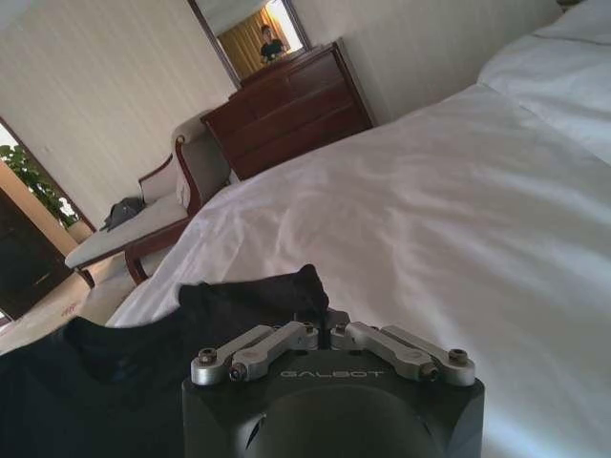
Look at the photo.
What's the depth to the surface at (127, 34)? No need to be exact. 121 in
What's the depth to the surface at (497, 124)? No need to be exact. 32 in
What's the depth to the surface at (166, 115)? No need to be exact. 133 in
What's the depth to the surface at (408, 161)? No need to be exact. 34 in
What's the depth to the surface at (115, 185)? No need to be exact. 151 in
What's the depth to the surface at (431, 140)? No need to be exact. 36 in
